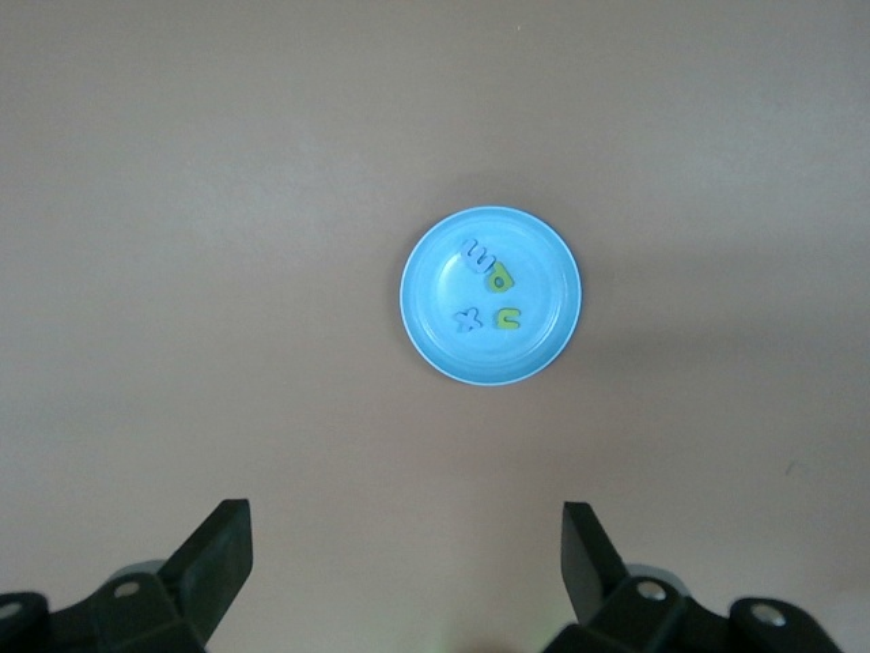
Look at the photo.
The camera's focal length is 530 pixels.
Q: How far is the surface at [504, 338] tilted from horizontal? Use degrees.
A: 1
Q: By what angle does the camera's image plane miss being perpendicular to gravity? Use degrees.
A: 11
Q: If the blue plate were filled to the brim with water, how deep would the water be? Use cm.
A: 2.1
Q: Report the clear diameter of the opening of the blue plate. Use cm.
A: 18.8
